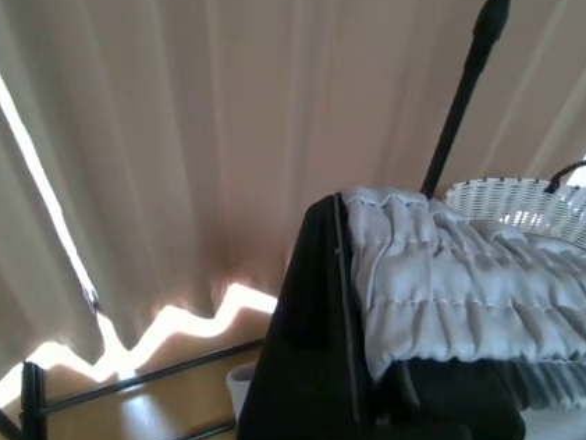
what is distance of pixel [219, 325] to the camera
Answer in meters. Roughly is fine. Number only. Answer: 1.13
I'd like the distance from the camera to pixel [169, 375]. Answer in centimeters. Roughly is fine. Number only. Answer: 104
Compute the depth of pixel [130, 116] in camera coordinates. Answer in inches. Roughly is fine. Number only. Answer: 28
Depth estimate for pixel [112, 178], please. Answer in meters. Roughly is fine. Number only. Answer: 0.77
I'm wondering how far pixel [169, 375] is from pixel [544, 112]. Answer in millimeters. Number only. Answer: 1102
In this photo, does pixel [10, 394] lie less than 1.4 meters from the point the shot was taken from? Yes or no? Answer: yes
